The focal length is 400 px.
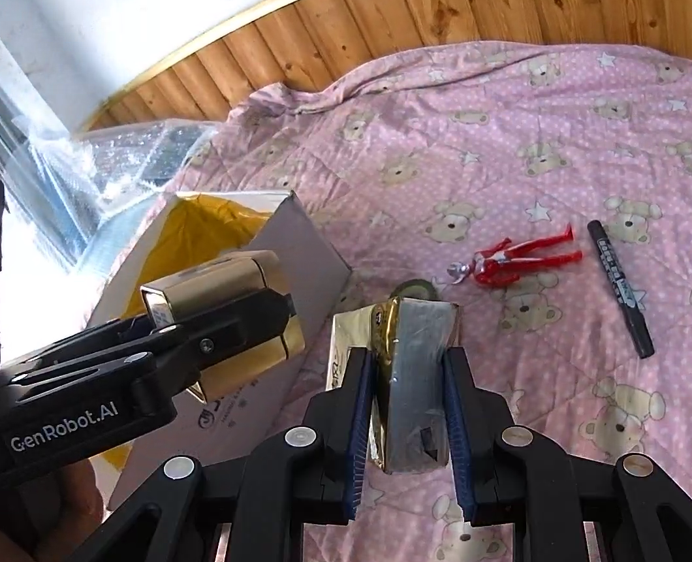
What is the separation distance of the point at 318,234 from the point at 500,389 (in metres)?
0.21

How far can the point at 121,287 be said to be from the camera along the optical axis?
43.7 cm

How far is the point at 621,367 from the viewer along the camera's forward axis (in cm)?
23.9

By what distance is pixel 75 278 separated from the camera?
887 mm

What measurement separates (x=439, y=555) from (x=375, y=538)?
0.169 ft

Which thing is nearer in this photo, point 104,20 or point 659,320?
point 659,320

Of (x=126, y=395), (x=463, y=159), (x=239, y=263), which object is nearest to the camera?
(x=126, y=395)

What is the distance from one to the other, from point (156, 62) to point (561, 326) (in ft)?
3.10

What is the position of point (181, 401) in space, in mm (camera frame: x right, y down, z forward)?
(-127, 92, 280)

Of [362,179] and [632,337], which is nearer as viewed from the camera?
[632,337]

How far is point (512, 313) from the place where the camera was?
1.021 ft

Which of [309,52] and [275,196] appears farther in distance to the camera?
[309,52]

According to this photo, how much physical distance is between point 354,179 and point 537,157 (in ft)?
0.78

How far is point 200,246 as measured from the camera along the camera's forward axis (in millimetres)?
517

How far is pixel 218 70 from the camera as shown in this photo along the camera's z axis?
722 mm

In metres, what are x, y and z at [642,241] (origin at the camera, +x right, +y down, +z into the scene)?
(0.256, -0.031, 0.281)

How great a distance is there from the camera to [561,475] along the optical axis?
5.9 cm

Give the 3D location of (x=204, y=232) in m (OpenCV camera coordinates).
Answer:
(-0.192, -0.062, 0.519)

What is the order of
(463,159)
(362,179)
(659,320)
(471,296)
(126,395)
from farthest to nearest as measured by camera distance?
(362,179) > (463,159) > (471,296) > (659,320) > (126,395)

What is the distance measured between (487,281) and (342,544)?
25.1 centimetres

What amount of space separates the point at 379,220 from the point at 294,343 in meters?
0.30

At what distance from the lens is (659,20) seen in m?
0.33

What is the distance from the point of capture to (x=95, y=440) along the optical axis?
0.08 meters
